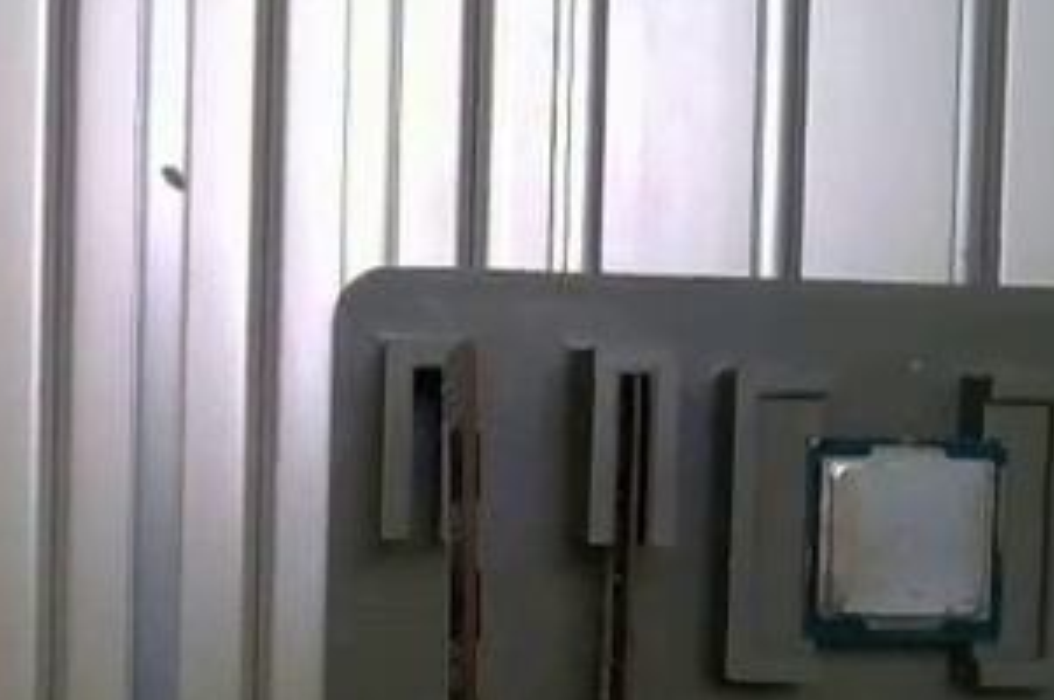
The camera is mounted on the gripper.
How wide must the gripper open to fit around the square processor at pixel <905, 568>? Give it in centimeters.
3.5 cm
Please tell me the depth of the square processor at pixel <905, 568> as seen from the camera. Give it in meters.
0.250 m
